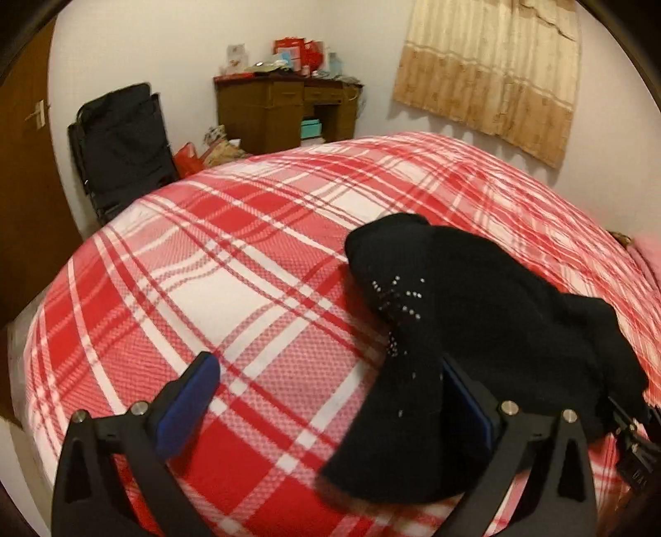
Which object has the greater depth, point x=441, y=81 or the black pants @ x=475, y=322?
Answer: point x=441, y=81
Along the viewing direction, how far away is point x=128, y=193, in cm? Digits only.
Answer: 101.1
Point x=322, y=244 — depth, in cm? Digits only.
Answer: 18.1
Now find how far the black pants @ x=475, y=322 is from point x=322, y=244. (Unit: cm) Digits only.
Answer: 11.5
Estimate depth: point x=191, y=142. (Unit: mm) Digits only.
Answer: 1293
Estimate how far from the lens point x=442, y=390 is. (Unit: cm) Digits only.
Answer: 9.0
